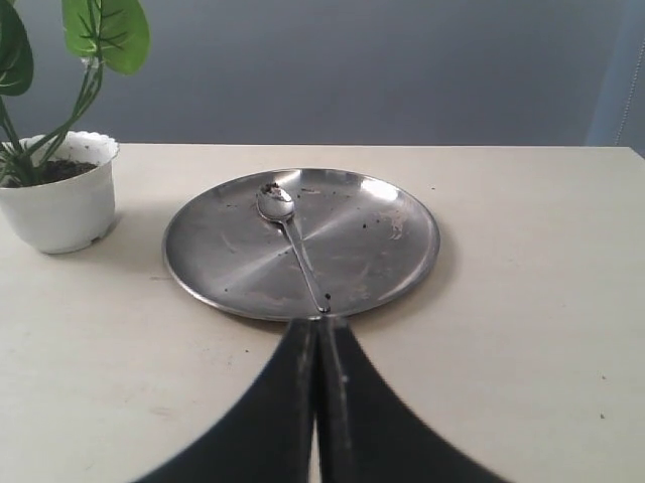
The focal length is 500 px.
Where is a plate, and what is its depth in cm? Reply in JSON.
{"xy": [370, 236], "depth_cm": 48.5}
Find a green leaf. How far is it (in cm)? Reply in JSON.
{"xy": [108, 30], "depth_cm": 40.2}
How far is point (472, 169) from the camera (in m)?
0.62
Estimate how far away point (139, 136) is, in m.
0.99
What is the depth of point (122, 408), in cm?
32.4
